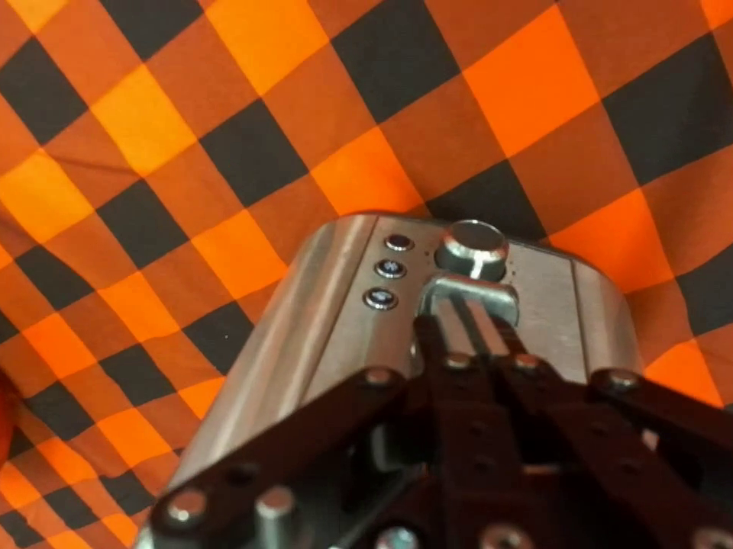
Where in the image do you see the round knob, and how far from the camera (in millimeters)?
(473, 248), 196 mm
